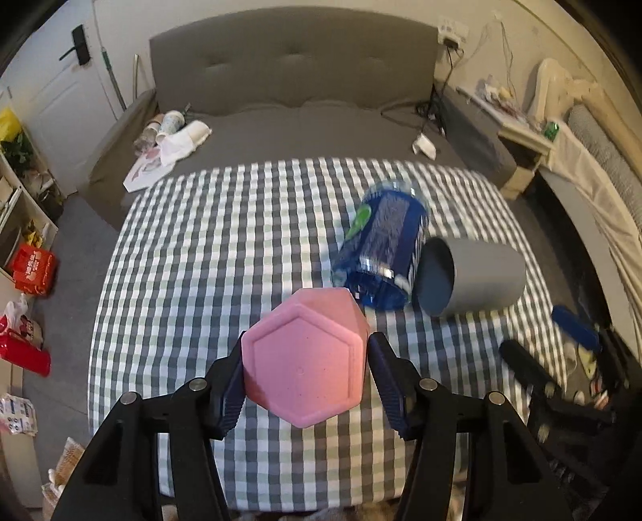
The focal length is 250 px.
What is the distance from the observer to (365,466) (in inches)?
5.96

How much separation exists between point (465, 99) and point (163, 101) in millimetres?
1359

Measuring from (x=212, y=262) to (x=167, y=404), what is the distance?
191 mm

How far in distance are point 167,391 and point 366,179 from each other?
0.329 m

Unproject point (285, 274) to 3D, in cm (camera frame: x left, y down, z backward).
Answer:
(2.6, 0.0, -23.4)

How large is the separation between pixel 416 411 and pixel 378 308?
15.3 cm

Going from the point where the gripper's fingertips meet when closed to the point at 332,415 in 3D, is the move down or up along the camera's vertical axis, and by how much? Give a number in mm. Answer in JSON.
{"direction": "down", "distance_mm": 20}

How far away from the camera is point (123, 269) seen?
232 mm

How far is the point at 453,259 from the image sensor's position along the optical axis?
16.4 cm

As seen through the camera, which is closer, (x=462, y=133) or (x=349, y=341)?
(x=349, y=341)

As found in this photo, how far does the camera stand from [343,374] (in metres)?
0.087

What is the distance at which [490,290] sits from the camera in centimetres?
16.8

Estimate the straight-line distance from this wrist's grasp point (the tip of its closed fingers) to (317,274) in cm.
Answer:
11.0

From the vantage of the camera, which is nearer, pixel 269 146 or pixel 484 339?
pixel 484 339

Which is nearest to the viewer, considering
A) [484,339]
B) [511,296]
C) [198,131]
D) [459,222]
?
[511,296]

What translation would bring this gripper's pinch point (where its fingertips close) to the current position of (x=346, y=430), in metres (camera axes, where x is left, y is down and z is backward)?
(-0.028, 0.090, -0.038)

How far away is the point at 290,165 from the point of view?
0.308 metres

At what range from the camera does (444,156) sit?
26.73 inches

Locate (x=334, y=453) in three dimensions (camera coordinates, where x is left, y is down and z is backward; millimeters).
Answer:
(-18, 142, -158)

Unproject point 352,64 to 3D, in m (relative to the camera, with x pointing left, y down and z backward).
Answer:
(-0.152, -0.797, -0.674)

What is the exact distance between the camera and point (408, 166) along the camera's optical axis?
12.42 inches

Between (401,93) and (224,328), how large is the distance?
1.067m

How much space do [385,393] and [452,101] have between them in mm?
1054

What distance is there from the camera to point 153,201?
28.4 centimetres

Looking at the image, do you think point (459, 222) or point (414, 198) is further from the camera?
point (459, 222)

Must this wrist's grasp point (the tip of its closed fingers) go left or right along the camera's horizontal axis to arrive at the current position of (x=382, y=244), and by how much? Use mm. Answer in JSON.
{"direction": "right", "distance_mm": 51}

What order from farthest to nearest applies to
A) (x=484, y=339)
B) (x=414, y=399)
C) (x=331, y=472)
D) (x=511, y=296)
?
(x=484, y=339) > (x=511, y=296) > (x=331, y=472) > (x=414, y=399)
